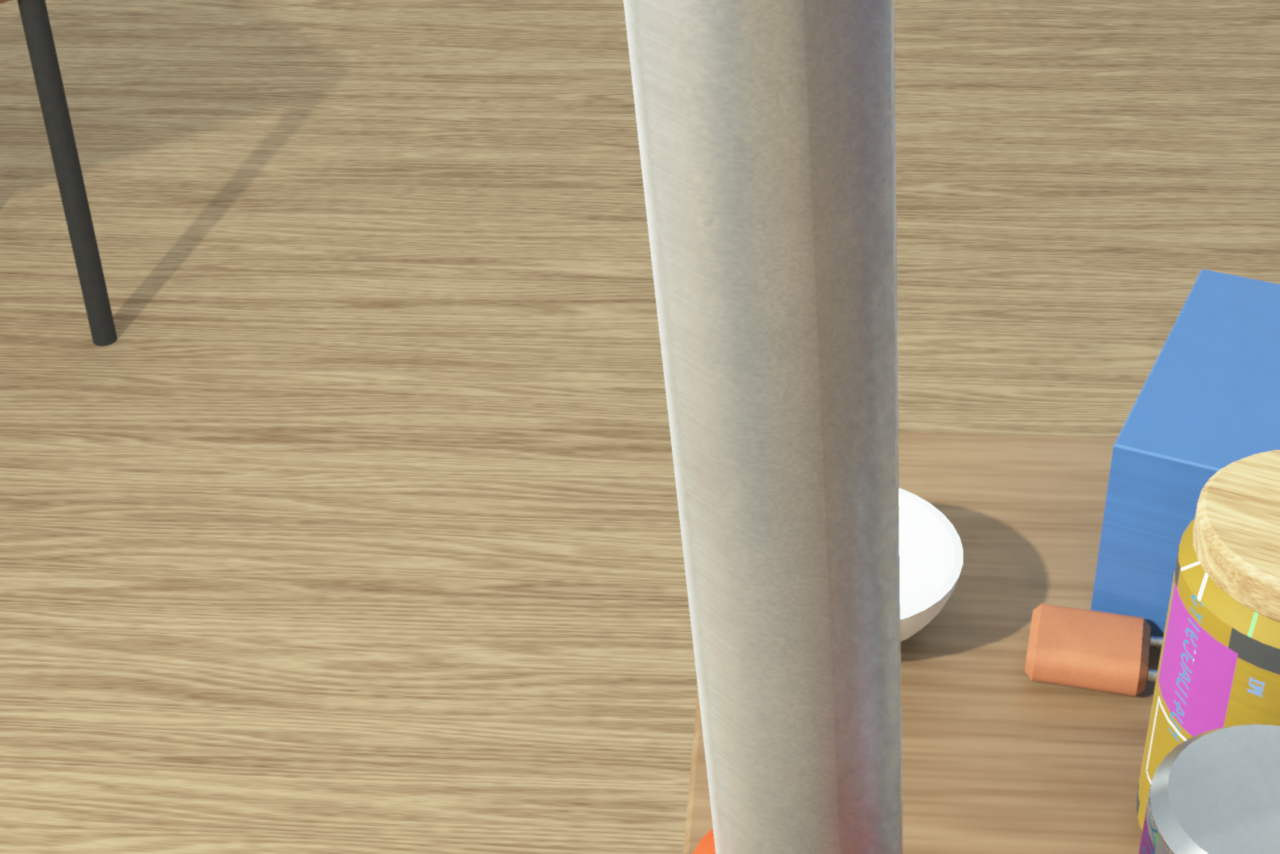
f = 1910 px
What depth would a depth sensor at the camera report for the plug at (1090, 649)? Tell me briefly.
Answer:
The estimated depth of the plug at (1090, 649) from the camera is 2.3 feet.
I'm trying to figure out if pixel (553, 591) or pixel (1101, 481) is closer to the camera. Which? Tell me briefly.
Answer:
Of pixel (553, 591) and pixel (1101, 481), the camera is closer to pixel (1101, 481).
distance camera pixel (385, 25)
Tell me briefly.
Answer:
The range from the camera to pixel (385, 25) is 9.8 feet.
Roughly how far is pixel (1101, 481) from pixel (873, 142) in the actual scene? Tell me briefly.
Answer:
Pixel (1101, 481) and pixel (873, 142) are 1.7 feet apart.
